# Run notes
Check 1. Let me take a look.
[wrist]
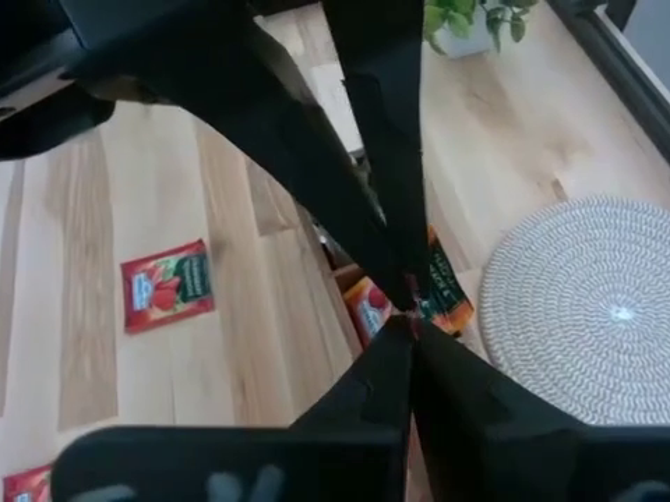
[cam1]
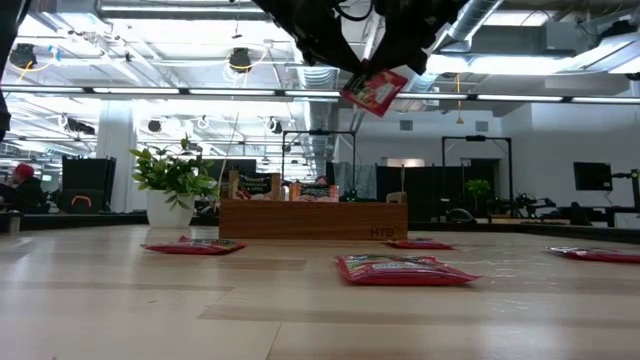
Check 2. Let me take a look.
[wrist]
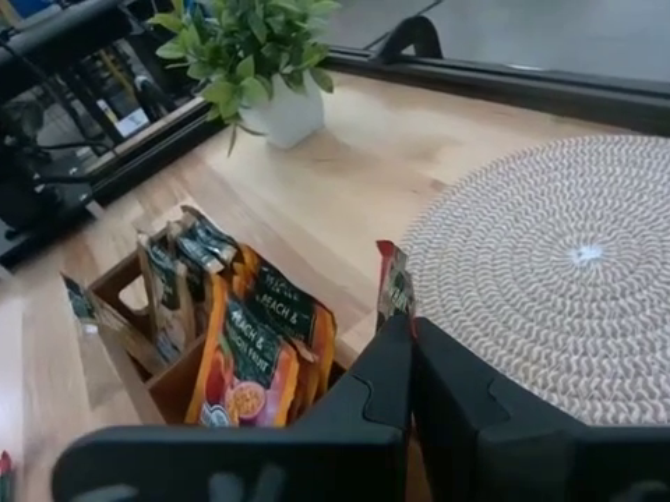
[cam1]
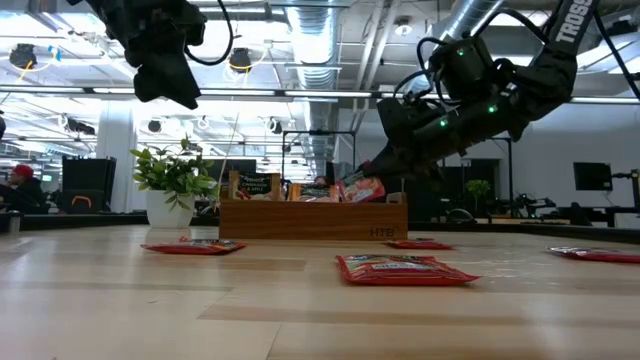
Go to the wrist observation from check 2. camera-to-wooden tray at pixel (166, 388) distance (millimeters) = 206
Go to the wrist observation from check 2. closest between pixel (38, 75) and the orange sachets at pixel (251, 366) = orange sachets at pixel (251, 366)
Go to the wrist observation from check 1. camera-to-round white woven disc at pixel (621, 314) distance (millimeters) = 315
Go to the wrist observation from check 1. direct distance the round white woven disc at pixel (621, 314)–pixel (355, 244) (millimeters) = 300
